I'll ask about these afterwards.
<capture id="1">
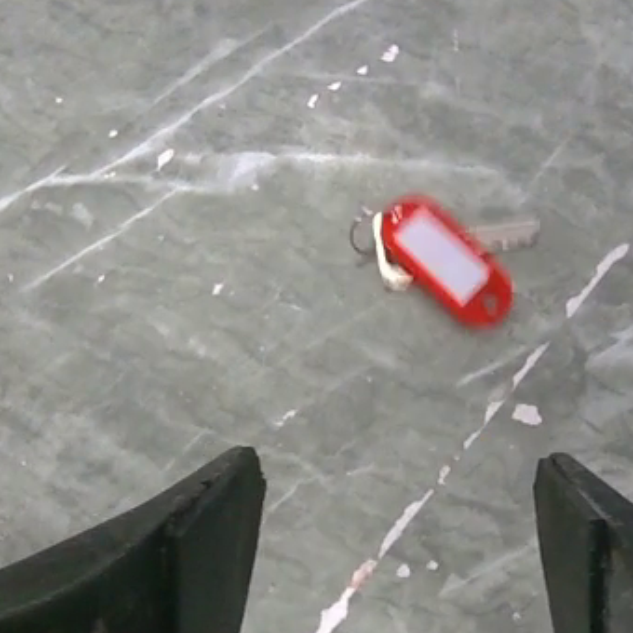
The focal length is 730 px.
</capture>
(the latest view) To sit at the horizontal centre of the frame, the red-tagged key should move left.
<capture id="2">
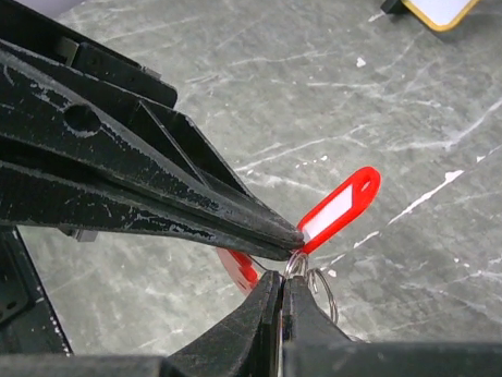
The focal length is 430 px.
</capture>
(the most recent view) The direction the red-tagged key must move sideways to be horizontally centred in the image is left.
